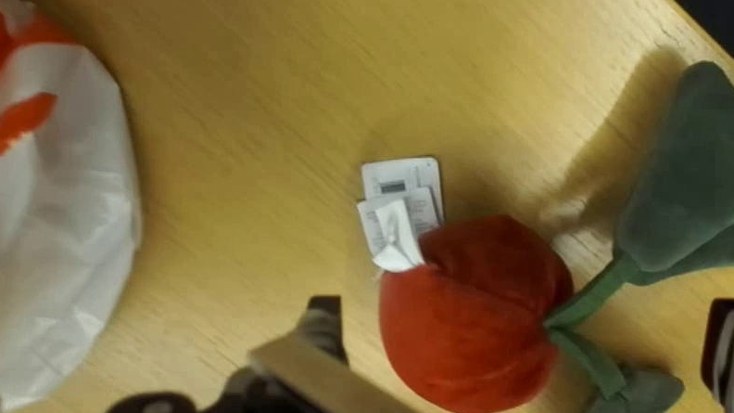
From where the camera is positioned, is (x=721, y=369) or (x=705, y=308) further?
(x=705, y=308)

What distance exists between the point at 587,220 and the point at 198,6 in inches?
7.11

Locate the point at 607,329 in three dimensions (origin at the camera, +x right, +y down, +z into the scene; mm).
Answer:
(109, 56, 303)

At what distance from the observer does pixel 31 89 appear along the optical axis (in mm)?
247

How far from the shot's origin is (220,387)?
333mm

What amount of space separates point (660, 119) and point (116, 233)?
0.224 metres

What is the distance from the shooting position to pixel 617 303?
298mm

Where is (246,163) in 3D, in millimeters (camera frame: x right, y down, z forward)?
(-51, -18, 292)

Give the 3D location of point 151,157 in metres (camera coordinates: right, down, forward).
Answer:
(-0.091, -0.021, 0.295)

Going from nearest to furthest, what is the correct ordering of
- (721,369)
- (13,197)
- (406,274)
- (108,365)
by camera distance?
1. (721,369)
2. (13,197)
3. (406,274)
4. (108,365)

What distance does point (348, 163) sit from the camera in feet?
0.943

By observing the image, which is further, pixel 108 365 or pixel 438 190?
pixel 108 365

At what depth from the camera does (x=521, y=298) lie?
0.271 m

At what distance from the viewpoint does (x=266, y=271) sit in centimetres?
30.8

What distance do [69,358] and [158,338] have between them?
0.136ft

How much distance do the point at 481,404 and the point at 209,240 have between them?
137 mm

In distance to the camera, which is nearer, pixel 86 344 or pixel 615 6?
pixel 615 6

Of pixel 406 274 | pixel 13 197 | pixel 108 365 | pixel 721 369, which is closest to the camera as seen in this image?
pixel 721 369

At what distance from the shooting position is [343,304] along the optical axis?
311 millimetres

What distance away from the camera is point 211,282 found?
0.313 m

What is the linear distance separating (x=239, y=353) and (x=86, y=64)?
0.144 metres

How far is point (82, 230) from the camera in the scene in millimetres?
270

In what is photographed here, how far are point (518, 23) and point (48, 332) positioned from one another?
0.222 m
